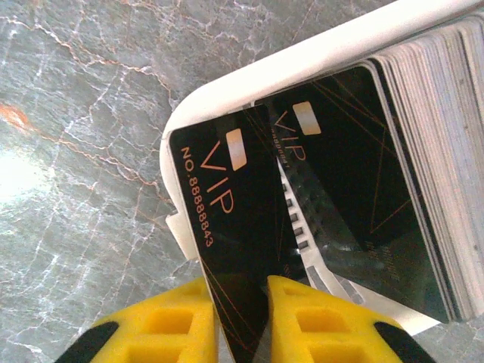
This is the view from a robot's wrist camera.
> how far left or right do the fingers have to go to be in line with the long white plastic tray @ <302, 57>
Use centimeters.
Right: 1.4 cm
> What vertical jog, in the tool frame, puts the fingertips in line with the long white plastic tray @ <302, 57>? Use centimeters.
Up: 6.7 cm
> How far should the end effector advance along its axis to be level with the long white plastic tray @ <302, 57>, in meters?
About 0.013 m
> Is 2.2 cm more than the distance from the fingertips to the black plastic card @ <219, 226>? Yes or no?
No
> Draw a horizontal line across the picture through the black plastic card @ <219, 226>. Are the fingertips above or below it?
Below
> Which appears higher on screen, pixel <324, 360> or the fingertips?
The fingertips
